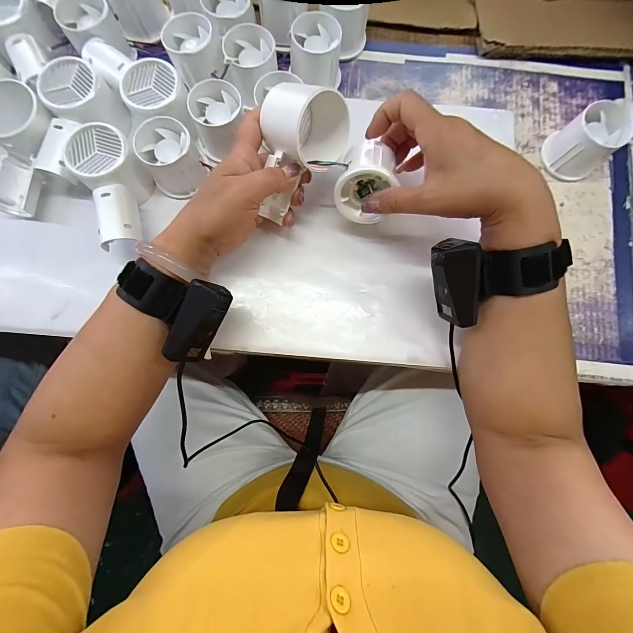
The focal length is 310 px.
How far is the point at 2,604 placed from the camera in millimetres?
155

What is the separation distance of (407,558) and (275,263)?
0.263 meters

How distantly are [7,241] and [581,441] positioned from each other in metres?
0.561

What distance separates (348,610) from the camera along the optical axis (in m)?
0.185

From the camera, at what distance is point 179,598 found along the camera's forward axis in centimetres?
18.0

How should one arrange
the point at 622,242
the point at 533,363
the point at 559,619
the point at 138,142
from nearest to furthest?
the point at 559,619 → the point at 533,363 → the point at 138,142 → the point at 622,242

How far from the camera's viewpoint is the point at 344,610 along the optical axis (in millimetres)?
184

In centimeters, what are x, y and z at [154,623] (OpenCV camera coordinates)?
(-8.7, 16.5, 16.8)

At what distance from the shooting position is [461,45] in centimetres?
35.6

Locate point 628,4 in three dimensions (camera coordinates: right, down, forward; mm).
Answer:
(363, -364, 357)

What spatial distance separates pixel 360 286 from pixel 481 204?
0.427ft

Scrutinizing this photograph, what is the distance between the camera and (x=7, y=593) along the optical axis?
159 millimetres

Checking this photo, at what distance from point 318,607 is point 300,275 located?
25.2 cm

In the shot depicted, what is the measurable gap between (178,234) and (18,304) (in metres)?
0.196

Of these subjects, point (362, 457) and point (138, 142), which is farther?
point (362, 457)

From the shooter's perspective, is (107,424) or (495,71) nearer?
(107,424)

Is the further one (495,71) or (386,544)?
(495,71)

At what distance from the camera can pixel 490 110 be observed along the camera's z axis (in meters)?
0.347

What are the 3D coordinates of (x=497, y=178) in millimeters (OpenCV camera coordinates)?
(124, -95, 212)

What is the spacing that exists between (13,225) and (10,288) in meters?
0.067

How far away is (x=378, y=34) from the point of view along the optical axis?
36.1 cm

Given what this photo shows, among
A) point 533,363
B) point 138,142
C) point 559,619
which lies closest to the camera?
point 559,619

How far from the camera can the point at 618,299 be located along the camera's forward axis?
1.052 feet
